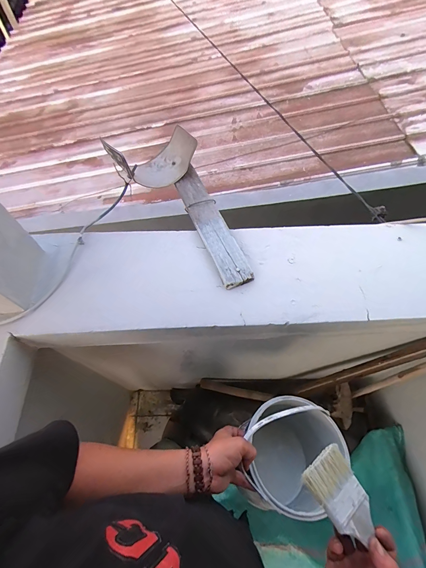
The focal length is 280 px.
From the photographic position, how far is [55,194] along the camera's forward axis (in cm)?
245.2

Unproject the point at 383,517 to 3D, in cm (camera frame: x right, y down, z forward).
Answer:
(51.0, 70.0, 83.6)

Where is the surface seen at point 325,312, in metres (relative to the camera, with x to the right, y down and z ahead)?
(0.204, 0.052, 0.506)

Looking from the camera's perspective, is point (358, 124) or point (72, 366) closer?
point (72, 366)

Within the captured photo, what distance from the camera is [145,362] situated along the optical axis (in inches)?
41.49

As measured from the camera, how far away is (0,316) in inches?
19.72

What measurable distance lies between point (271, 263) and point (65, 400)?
0.84 metres

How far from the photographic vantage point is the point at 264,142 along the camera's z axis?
229.5cm

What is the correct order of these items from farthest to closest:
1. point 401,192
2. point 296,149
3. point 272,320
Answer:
point 296,149 → point 401,192 → point 272,320

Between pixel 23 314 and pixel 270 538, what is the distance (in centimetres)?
86.7

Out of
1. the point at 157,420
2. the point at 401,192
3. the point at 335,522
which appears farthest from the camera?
the point at 401,192

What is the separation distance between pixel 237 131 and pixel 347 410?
7.420 ft

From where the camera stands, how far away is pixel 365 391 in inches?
39.83

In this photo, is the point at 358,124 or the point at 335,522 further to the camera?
the point at 358,124

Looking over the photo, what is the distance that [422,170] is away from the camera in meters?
1.77

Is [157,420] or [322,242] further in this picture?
[157,420]

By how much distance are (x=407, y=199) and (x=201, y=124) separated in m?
1.76

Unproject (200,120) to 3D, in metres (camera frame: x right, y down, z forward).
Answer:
(-0.111, -1.503, 2.564)

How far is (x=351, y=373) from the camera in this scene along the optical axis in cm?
90.5

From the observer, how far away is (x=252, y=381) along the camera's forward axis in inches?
45.66

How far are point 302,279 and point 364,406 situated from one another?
0.93 m

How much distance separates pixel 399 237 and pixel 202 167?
1.83 m

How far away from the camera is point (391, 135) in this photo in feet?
6.71
